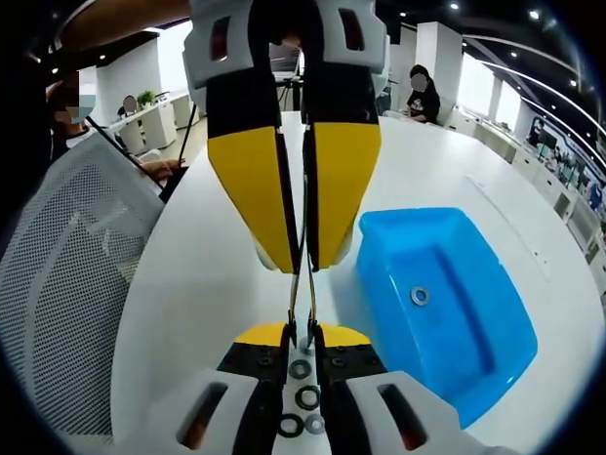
<question>Estimate the camera's range to the shallow blue plastic container located at x=449, y=324. Answer in a sentence.</question>
<answer>Along the camera's viewing axis, the shallow blue plastic container located at x=449, y=324 is 130 mm out.</answer>
<question>Estimate the camera's range to the spot at pixel x=196, y=392. Answer in a sentence.</question>
<answer>Along the camera's viewing axis, the spot at pixel x=196, y=392 is 42 mm out.</answer>
<question>Estimate the camera's range to the spot at pixel x=281, y=334. Answer in a sentence.</question>
<answer>Along the camera's viewing axis, the spot at pixel x=281, y=334 is 87 mm out.</answer>
<question>Estimate the camera's range to the spot at pixel x=217, y=256. Answer in a sentence.</question>
<answer>Along the camera's viewing axis, the spot at pixel x=217, y=256 is 188 mm out.</answer>
